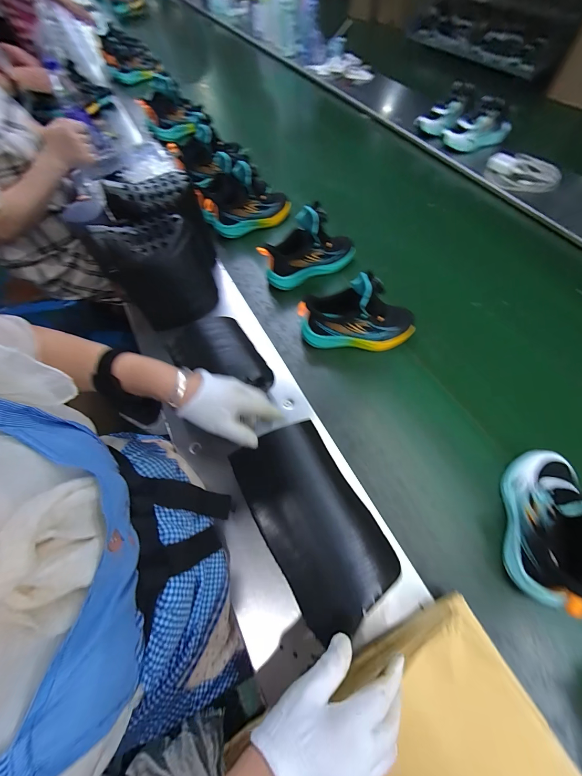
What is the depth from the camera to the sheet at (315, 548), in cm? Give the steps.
Edges: (261, 435), (359, 627)
Real span parallel to the image plane ≈ 27.2 cm
Span in pixels = √((359 - 261)² + (627 - 435)²) = 216 px
Focal length ≈ 290 px
Distance = focal length × real span / span in pixels = 290 × 27.2 / 216 = 36.5 cm
